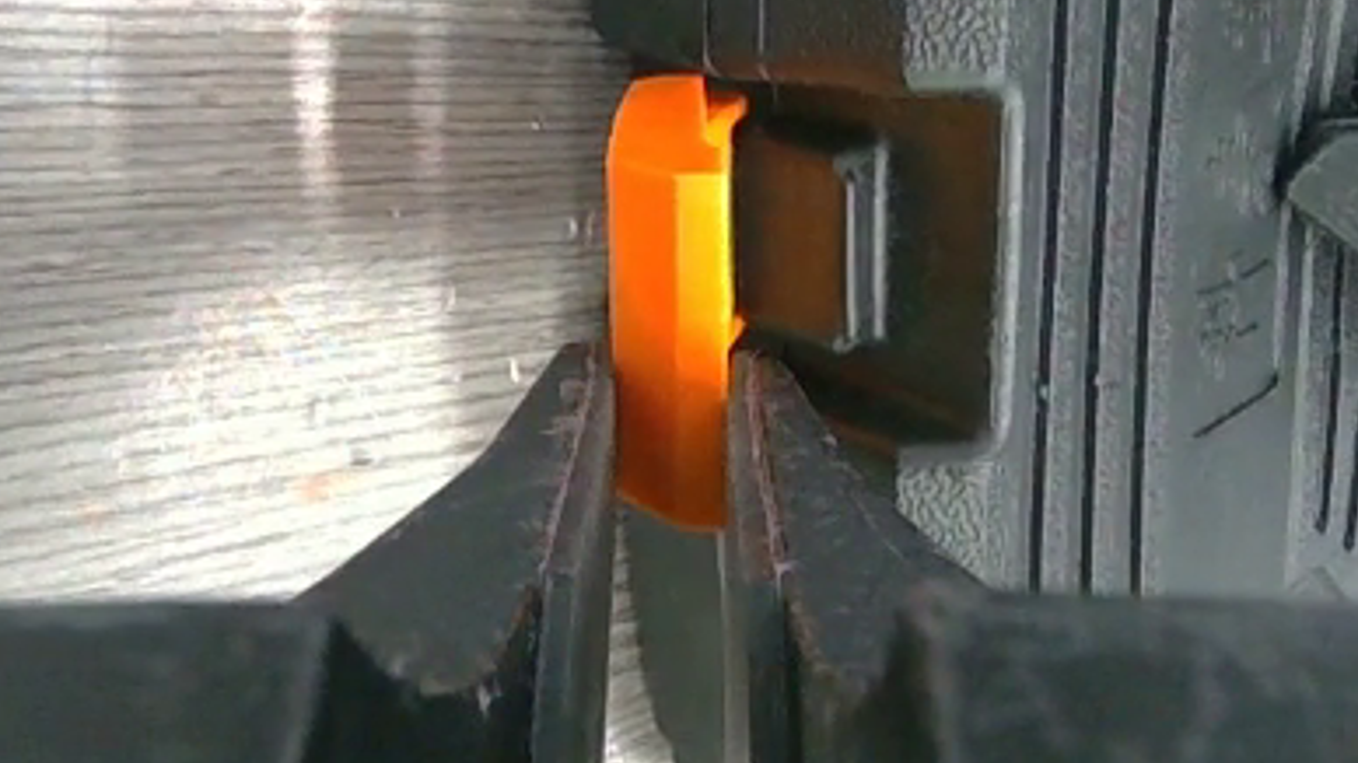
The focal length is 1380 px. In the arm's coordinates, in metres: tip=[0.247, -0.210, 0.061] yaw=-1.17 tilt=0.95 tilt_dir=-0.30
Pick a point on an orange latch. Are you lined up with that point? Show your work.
Orange latch: pixel (673, 323)
Where the gripper would land if it went straight down: (427, 292)
Offset right in the image ≈ -0.004 m
Offset up in the image ≈ 0.008 m (as if seen from straight overhead; perspective puts the point's pixel below the landing spot)
Image right, in the arm's axes = (cos(yaw), sin(yaw)) = (cos(-1.17), sin(-1.17)) = (0.390, -0.921)
Image up, in the arm's axes = (-sin(yaw), cos(yaw)) = (0.921, 0.390)
Move = offset right · image right + offset up · image up = -0.004 · (0.390, -0.921) + 0.008 · (0.921, 0.390) = (0.006, 0.007) m
New position = tip + move = (0.247, -0.210) + (0.006, 0.007) = (0.253, -0.203) m
Length of the move = √(0.006² + 0.007²) = 0.009 m
Lined up (within 0.02 m)? 0.009 < 0.02, so yes
